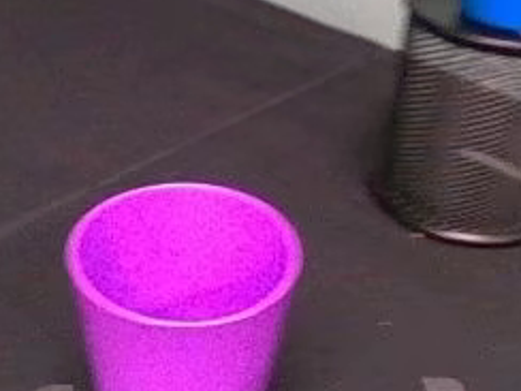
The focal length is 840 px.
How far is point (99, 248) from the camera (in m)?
0.255
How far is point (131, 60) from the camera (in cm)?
53.2
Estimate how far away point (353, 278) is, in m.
0.354
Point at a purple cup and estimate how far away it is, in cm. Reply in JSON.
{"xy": [184, 270], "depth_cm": 27.7}
